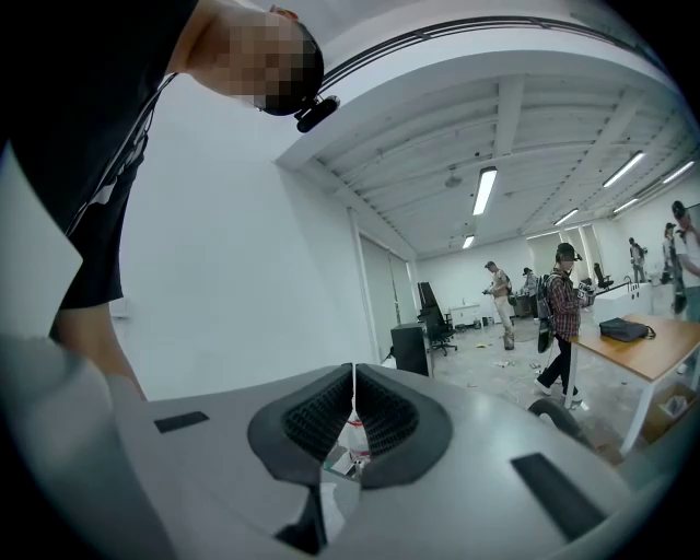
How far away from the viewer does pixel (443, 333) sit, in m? ~3.696 m.
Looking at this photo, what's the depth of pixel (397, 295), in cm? ~376.1 cm.
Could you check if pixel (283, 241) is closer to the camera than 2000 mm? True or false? True.
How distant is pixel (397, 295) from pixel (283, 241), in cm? ~311.1 cm.
